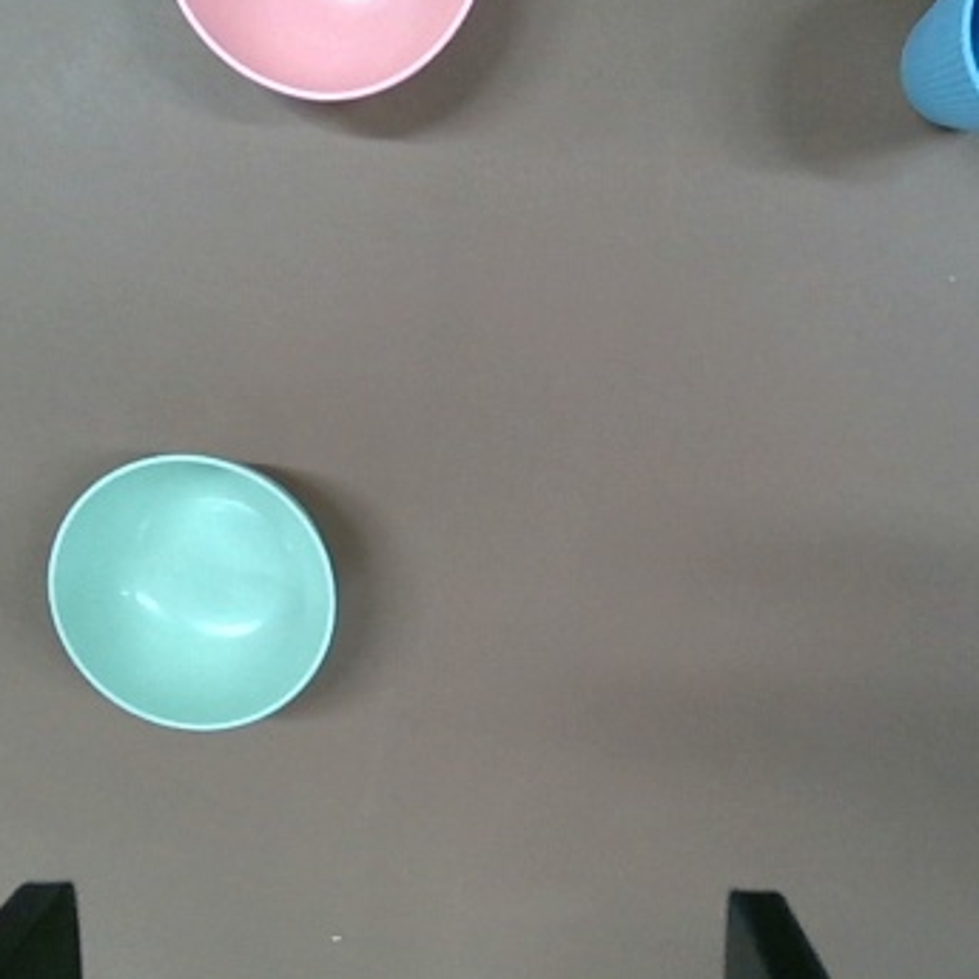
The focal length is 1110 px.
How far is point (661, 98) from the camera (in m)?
0.506
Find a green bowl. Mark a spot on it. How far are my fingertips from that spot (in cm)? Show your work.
Where the fingertips would meet: at (412, 914), depth ≈ 16.4 cm
Green bowl: at (189, 573), depth ≈ 56.2 cm
Ahead = object depth − fingertip depth = 56.2 − 16.4 = 39.8 cm
Right of the fingertips ≈ -14.0 cm
Down from the fingertips ≈ -2.9 cm
Total distance = √(ahead² + right² + down²) = √(39.8² + (-14.0)² + (-2.9)²) = 42.3 cm
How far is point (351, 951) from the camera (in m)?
0.616
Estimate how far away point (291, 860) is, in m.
0.604
